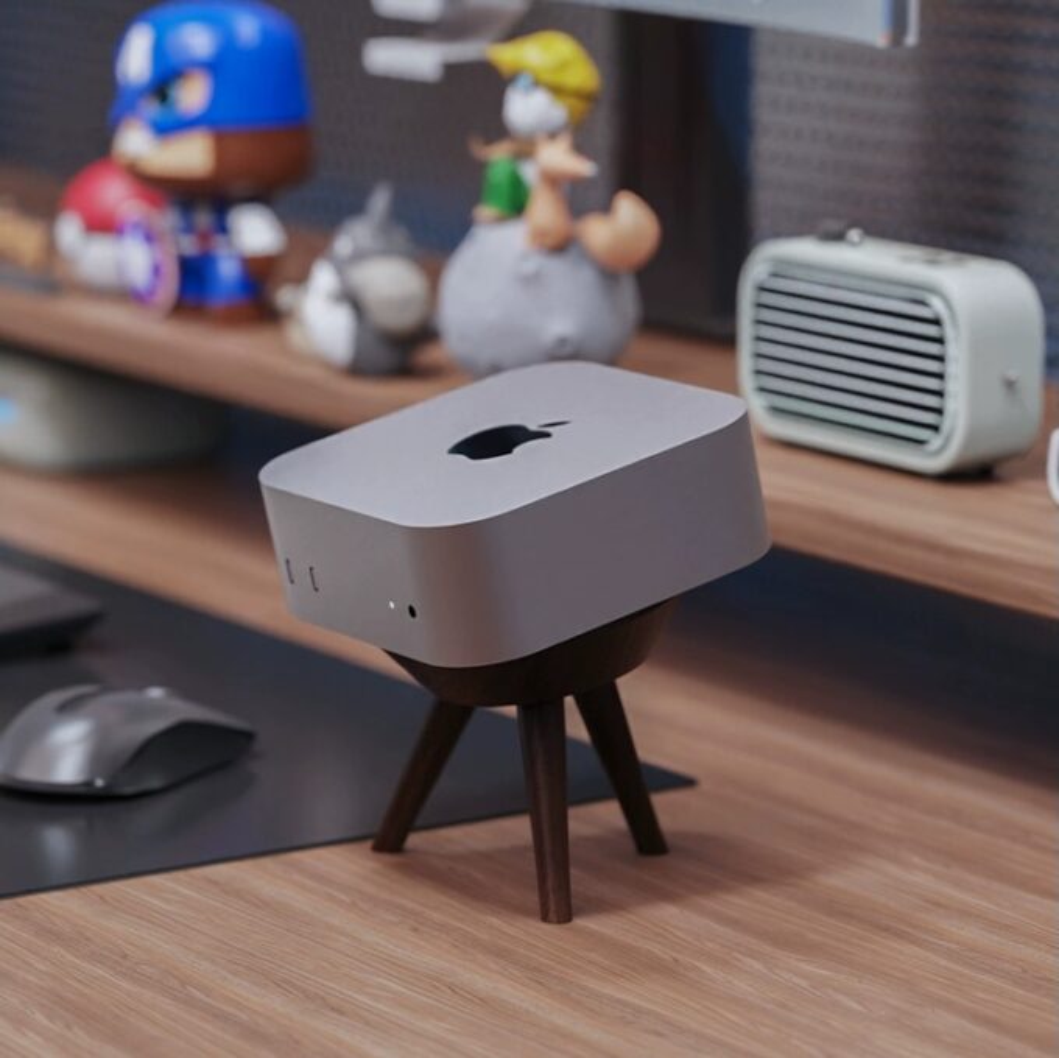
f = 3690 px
need width of the small totoro figurine @ (362,295) Approximately 0.2 ft
distance from camera to the small totoro figurine @ (362,295)? Approximately 5.3 ft
Would the wooden tripod stand @ (541,740) go between two walls 0.2 ft apart? No
What's the depth of the wooden tripod stand @ (541,740) in this frame? Approximately 4.1 ft
Tell me the distance between the wooden tripod stand @ (541,740) and the small totoro figurine @ (362,295). Approximately 1.4 ft
